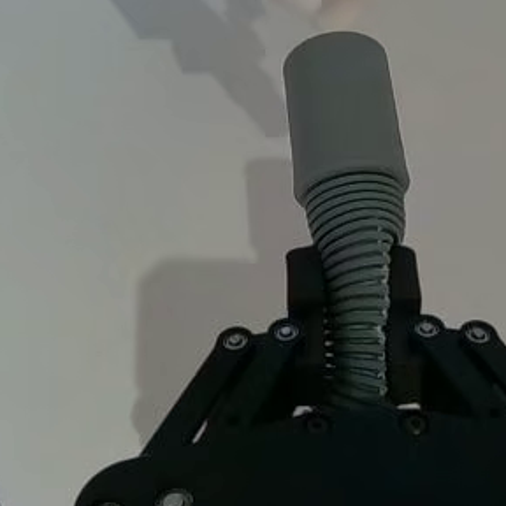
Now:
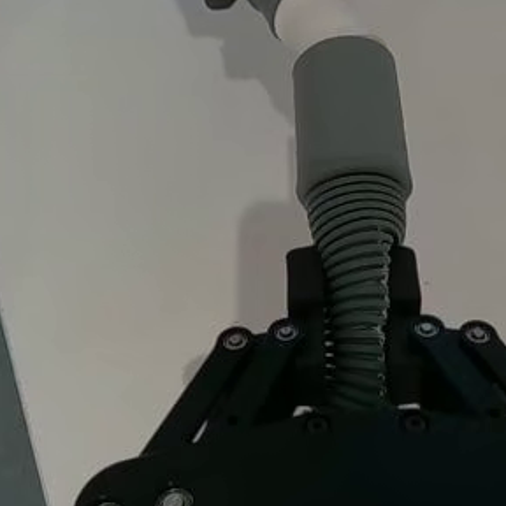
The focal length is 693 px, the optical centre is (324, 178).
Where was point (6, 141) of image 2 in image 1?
out of view
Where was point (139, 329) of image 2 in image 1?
[94, 358]
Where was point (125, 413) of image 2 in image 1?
[86, 443]
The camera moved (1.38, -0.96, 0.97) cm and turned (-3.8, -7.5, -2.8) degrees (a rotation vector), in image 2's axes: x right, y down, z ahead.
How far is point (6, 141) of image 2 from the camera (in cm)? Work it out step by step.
Match in image 1: out of view, so can't triangulate
Depth by eye ≈ 26.6 cm
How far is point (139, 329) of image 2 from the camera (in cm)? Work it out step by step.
Match in image 1: (94, 358)
Lens distortion: small
Corrected for the turn = (94, 358) rotated by (3.8, 7.5, 2.8) degrees = (187, 296)
Disparity in x = 187 - 139 = 48 px
Pixels from centre = 187 - 324 = -137 px
Depth = (focal length × move right - pixels from centre × move ahead) / disparity = (693 × 1.38 - (-137) × 0.97) / 48 = (956.34 - (-132.89)) / 48 = 1089.23 / 48 = 22.7 cm
